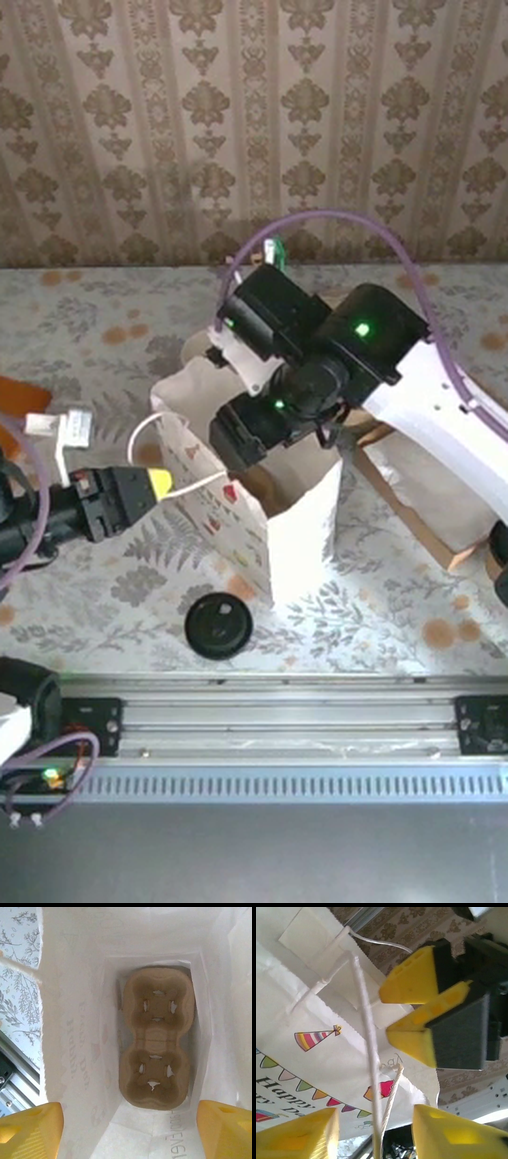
> wrist camera: gripper needs up or down to point at the white paper bag @ column 265, row 1015?
[1] down [2] up
2
> What distance along the pointing axis separates the jaws from the white paper bag @ column 265, row 1015?
[1] 43 millimetres [2] 77 millimetres [3] 24 millimetres
1
> Quick one: lateral offset from the jaws to the white paper bag @ column 265, row 1015?
[1] right 62 millimetres [2] left 62 millimetres
2
